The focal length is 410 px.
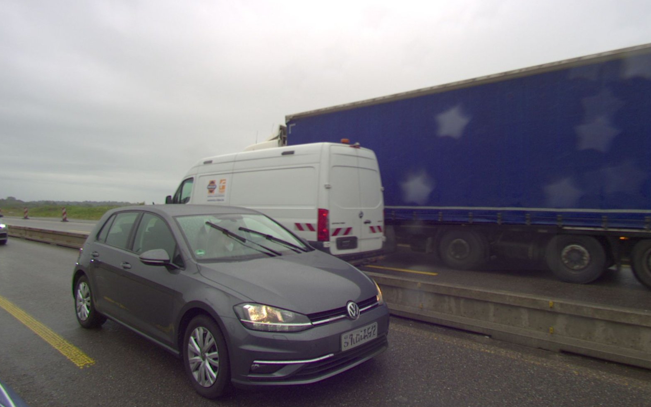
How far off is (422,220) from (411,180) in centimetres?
64

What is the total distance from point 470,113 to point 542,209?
94.6 inches

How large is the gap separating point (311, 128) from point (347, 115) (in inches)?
63.6

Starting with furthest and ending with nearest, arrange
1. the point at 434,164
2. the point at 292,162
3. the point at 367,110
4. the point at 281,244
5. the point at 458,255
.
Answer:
the point at 367,110 → the point at 292,162 → the point at 434,164 → the point at 458,255 → the point at 281,244

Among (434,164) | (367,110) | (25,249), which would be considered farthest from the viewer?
(25,249)

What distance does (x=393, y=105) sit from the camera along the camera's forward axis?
9904 millimetres

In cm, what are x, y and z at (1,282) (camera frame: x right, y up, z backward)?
(-601, -142, -786)

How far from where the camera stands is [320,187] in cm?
739

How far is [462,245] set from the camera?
7413 millimetres

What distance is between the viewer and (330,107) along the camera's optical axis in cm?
1127

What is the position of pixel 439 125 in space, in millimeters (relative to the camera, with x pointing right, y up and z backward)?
(2540, 1693, -9052)

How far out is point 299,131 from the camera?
1283 centimetres

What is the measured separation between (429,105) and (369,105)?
1.75m

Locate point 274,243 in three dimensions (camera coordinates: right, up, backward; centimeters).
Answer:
(-58, -45, -476)

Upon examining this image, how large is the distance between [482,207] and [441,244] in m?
2.38

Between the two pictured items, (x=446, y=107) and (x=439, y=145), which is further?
(x=446, y=107)

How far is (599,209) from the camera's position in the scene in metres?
7.06

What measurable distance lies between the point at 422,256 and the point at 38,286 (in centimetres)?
671

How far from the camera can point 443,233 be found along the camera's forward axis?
661cm

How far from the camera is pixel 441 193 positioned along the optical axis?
6.77m

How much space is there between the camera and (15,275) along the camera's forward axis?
8628 millimetres

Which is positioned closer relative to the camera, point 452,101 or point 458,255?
point 458,255

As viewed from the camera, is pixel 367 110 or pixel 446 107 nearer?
pixel 446 107
